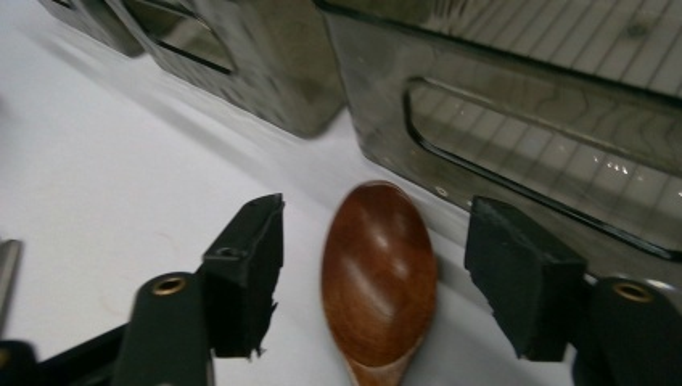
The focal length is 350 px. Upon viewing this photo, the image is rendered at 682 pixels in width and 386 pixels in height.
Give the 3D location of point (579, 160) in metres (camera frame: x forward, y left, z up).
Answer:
(0.139, -0.096, 0.013)

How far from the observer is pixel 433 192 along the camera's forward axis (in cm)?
14.4

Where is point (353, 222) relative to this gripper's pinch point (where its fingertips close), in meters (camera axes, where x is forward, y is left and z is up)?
(0.019, 0.004, -0.005)

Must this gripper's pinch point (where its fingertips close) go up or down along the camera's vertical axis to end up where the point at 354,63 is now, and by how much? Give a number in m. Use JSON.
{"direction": "up", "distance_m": 0.048}

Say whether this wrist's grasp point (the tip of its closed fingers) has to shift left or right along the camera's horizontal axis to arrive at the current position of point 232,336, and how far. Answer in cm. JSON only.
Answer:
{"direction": "left", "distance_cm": 3.0}

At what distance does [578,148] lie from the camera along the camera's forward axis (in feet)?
0.463

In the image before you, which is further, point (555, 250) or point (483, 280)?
point (483, 280)

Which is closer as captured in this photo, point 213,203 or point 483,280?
point 483,280

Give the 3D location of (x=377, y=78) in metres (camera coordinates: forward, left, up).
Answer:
(0.111, -0.012, 0.037)

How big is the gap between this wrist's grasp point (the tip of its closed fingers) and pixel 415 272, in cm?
2.8

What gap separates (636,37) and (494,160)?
98mm

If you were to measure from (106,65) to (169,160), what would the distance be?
0.136 metres

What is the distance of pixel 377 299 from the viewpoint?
120 millimetres

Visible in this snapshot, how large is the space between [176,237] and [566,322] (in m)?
0.157

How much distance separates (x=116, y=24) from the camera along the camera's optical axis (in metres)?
0.240

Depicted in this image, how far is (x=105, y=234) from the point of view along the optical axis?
177 millimetres

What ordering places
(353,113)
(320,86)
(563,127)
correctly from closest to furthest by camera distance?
(563,127), (353,113), (320,86)

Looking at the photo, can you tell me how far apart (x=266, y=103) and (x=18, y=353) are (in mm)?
138

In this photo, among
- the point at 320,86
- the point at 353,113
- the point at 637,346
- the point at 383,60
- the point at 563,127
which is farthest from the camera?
the point at 320,86

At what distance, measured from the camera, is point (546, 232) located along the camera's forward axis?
7.3 centimetres

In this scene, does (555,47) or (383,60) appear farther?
(555,47)

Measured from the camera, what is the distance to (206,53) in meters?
0.221

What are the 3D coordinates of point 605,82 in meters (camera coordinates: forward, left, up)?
(0.066, -0.050, 0.021)

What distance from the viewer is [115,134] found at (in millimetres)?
218

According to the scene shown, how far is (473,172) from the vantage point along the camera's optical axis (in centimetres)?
11.4

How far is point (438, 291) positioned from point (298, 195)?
0.073 metres

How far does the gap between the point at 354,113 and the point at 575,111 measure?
80 mm
